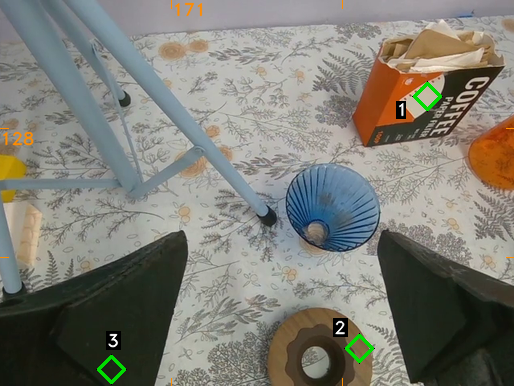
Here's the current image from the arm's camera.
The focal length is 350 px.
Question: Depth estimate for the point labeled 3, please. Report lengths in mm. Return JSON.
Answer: {"value_mm": 90}

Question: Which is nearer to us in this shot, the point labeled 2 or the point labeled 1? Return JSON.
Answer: {"value": "point labeled 2"}

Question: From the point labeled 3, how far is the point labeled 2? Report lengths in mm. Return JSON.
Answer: {"value_mm": 291}

